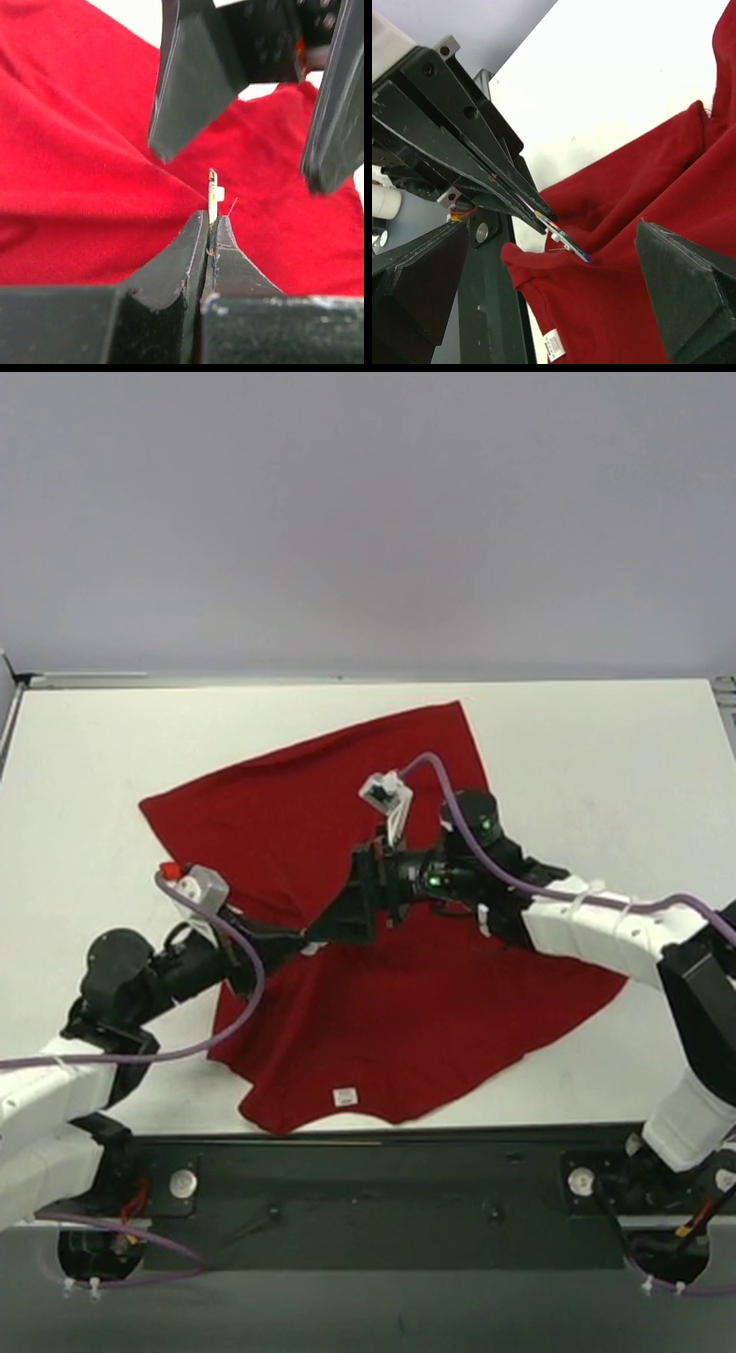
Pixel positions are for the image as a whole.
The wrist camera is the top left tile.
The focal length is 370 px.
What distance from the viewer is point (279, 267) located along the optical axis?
309 millimetres

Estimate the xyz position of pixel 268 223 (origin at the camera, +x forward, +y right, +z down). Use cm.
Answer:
(33.4, 8.0, 3.8)

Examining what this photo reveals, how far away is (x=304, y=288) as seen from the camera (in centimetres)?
30.2

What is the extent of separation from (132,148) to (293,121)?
0.20 m

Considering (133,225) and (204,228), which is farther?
(133,225)

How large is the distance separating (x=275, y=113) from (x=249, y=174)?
0.10 m

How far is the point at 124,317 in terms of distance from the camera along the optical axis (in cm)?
3.9

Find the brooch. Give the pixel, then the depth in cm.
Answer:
(213, 187), 15.6 cm

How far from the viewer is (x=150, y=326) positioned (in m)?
0.04

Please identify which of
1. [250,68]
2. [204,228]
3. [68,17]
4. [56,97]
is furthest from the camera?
[68,17]

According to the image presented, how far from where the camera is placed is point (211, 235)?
0.12 meters

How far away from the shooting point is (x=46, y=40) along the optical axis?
396mm

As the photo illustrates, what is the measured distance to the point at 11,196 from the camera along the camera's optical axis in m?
0.28

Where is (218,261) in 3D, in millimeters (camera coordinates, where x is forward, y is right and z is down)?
(93, 9, 20)

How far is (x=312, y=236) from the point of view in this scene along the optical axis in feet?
1.11

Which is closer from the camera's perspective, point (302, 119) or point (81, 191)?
point (81, 191)

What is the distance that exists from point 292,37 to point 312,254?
8.31 inches

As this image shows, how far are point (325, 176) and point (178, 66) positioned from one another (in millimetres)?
104
